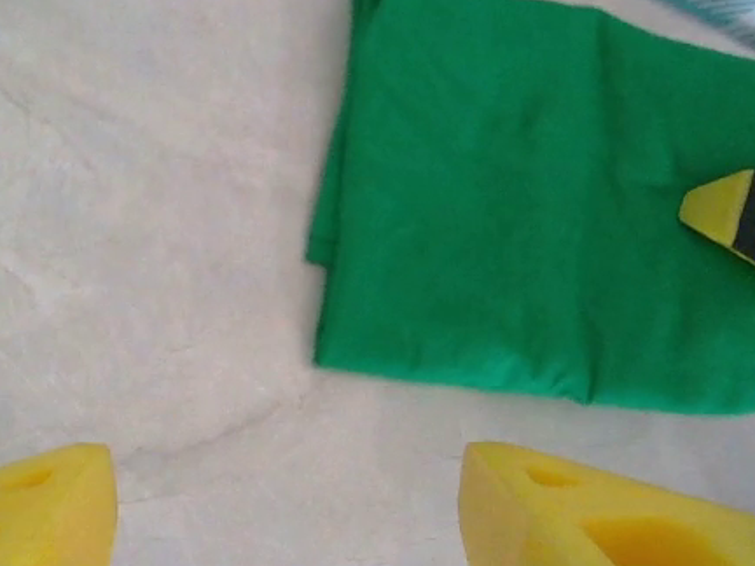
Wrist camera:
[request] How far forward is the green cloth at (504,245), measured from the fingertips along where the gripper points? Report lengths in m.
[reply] Looks like 0.210 m.
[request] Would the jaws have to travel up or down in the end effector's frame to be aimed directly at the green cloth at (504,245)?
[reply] You'd move down.
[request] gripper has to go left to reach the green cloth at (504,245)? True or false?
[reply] false
